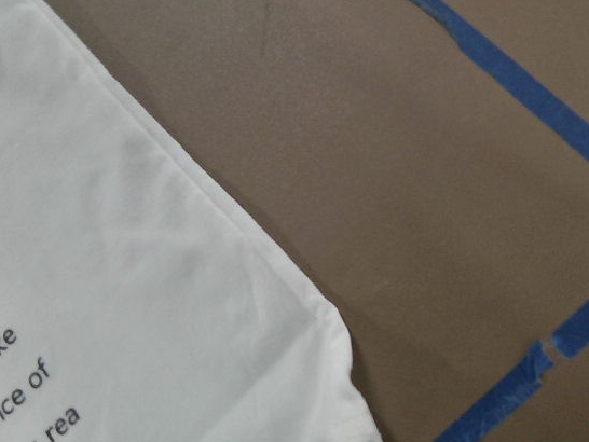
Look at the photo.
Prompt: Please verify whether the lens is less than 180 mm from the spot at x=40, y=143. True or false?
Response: False.

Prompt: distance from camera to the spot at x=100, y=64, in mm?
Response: 225

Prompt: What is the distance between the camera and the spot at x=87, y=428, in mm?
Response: 198

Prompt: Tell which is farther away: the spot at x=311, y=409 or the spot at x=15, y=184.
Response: spot at x=15, y=184

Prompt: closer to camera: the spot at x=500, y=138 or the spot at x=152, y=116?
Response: spot at x=500, y=138

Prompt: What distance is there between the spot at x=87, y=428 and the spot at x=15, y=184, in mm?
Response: 111

